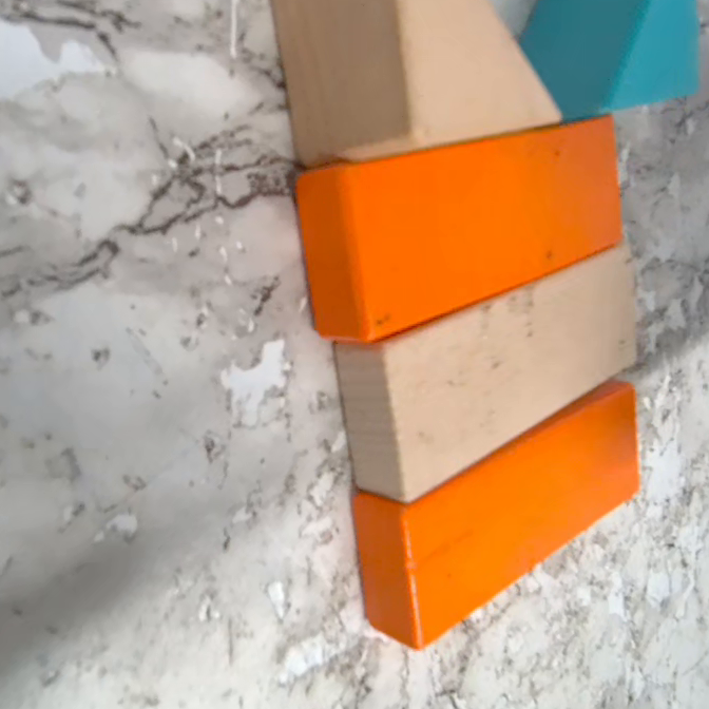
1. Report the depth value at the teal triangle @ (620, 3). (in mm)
Looks like 144 millimetres.
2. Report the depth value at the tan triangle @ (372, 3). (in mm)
Looks like 106 millimetres.
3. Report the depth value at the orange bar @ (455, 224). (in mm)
Looks like 134 millimetres.
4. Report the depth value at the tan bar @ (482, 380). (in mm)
Looks like 144 millimetres.
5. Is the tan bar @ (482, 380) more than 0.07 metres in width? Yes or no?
No.
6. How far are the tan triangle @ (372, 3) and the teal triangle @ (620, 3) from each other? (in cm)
It comes to 7.1 centimetres.
